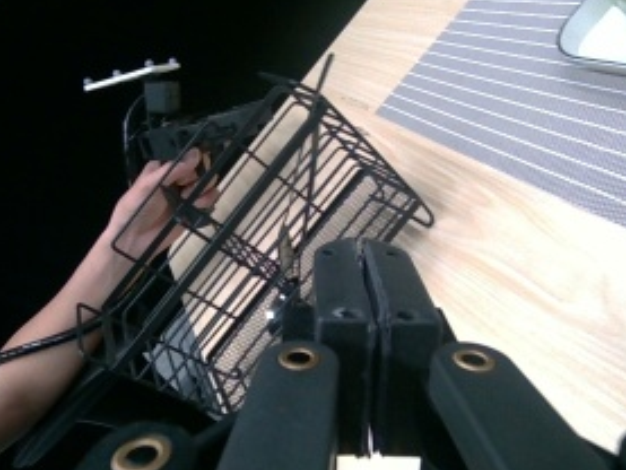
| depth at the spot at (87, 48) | 1018 millimetres |
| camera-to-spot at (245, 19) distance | 1121 millimetres |
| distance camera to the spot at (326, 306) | 83 millimetres |
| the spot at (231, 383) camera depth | 390 millimetres |
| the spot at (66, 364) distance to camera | 509 millimetres |
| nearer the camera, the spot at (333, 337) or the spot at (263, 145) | The spot at (333, 337) |
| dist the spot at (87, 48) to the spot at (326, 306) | 1122 millimetres |
